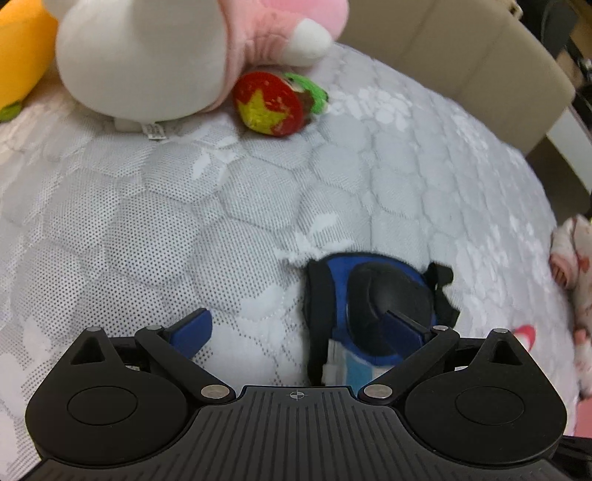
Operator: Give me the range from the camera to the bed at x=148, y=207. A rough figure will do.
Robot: Approx. 7 in.
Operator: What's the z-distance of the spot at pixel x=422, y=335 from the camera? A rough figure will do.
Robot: Approx. 4 in.
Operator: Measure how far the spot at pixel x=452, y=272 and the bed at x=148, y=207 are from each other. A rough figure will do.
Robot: Approx. 11 in.
